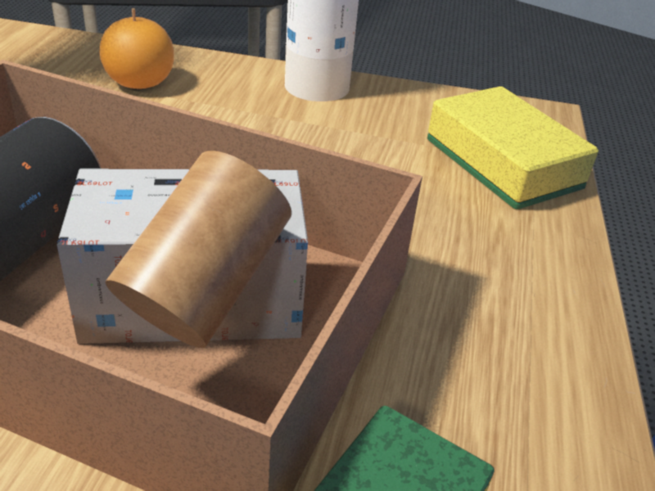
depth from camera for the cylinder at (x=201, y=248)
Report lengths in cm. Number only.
30.5
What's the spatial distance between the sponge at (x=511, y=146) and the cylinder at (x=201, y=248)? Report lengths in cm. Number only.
29.7
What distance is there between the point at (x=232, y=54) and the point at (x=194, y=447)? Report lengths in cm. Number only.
49.8
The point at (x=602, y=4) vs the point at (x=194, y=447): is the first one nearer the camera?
No
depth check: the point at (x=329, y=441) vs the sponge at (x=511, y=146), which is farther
sponge at (x=511, y=146)
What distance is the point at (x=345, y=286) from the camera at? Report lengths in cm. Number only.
43.7
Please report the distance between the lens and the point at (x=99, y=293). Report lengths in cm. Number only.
36.3
